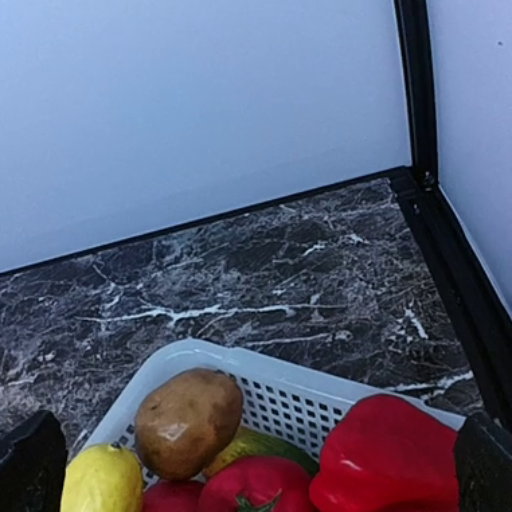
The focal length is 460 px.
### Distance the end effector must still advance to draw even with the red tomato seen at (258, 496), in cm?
7.3

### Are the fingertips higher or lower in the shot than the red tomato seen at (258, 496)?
higher

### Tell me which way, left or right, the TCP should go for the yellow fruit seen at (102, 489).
left

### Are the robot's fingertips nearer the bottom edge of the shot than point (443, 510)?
no

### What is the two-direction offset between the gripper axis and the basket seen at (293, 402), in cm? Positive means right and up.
(2.3, -16.3)

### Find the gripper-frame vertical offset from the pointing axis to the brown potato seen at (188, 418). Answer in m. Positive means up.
-0.158

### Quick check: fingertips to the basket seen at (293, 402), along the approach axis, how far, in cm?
15.4

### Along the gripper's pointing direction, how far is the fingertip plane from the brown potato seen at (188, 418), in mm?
134

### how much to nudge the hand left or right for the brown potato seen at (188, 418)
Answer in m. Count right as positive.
-0.047

